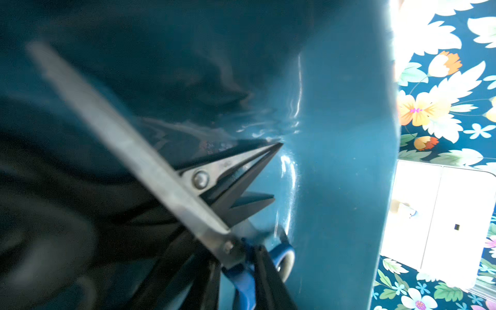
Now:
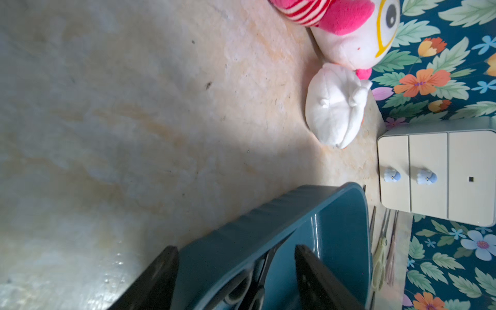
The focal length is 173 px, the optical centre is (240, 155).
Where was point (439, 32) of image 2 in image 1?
[459, 46]
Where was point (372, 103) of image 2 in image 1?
hidden
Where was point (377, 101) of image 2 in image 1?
hidden
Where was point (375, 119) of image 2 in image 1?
hidden
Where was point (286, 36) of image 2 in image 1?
out of view
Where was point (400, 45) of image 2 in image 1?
[414, 53]
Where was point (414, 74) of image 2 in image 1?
[414, 96]
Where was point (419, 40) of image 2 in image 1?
[436, 52]
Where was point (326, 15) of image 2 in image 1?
out of view
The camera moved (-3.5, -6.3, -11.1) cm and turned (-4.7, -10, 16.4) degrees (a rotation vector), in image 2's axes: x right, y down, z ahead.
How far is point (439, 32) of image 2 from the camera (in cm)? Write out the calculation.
Same point in image 1: (459, 46)
Lens distortion: small, but non-square pixels can throw off triangulation
Depth ≈ 29.5 cm
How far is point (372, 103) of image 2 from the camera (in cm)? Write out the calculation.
Same point in image 1: hidden, so can't triangulate
Depth ≈ 39.8 cm
